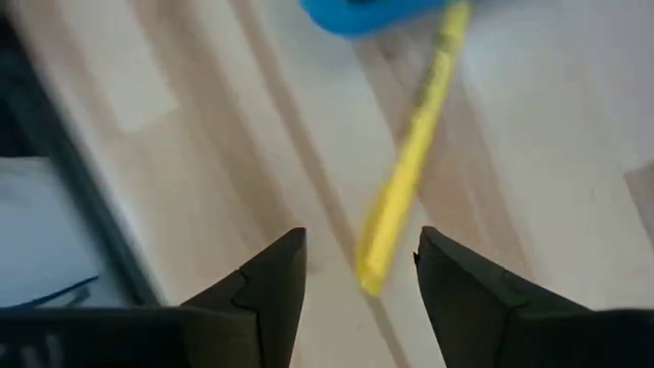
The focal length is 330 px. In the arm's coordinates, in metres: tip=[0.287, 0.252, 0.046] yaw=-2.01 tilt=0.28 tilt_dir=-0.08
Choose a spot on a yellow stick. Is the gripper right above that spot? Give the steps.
Yellow stick: pixel (375, 248)
Spot straight below the gripper: (360, 213)
Offset right in the image ≈ 0.008 m
Offset up in the image ≈ -0.015 m
Image right, in the arm's axes = (cos(yaw), sin(yaw)) = (cos(-2.01), sin(-2.01)) = (-0.425, -0.905)
Image up, in the arm's axes = (-sin(yaw), cos(yaw)) = (0.905, -0.425)
Move = offset right × image right + offset up × image up = 0.008 × (-0.425, -0.905) + (-0.015) × (0.905, -0.425) = (-0.017, -0.001) m
Target = tip + move = (0.287, 0.252) + (-0.017, -0.001) = (0.270, 0.251) m
Distance to move = √((-0.017)² + (-0.001)²) = 0.017 m
Lined up (within 0.02 m)? 0.017 < 0.02, so yes
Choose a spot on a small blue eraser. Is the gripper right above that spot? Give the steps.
Small blue eraser: pixel (345, 16)
Spot straight below the gripper: (360, 213)
Offset right in the image ≈ -0.006 m
Offset up in the image ≈ 0.082 m
Image right, in the arm's axes = (cos(yaw), sin(yaw)) = (cos(-2.01), sin(-2.01)) = (-0.425, -0.905)
Image up, in the arm's axes = (-sin(yaw), cos(yaw)) = (0.905, -0.425)
Move = offset right × image right + offset up × image up = -0.006 × (-0.425, -0.905) + 0.082 × (0.905, -0.425) = (0.077, -0.029) m
Target = tip + move = (0.287, 0.252) + (0.077, -0.029) = (0.364, 0.223) m
Distance to move = √(0.077² + (-0.029)²) = 0.082 m
Lined up (within 0.02 m)? 0.082 ≥ 0.02, so no
